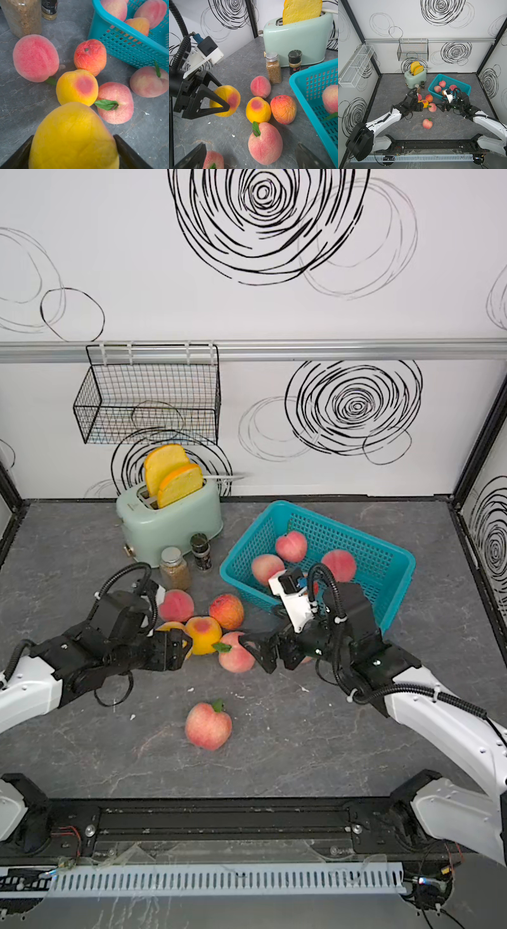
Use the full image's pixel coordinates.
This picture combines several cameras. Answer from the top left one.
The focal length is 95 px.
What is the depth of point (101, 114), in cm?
18.7
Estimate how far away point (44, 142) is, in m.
0.066
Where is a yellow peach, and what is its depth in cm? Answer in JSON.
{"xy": [74, 139], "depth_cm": 6.7}
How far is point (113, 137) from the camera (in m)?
0.088
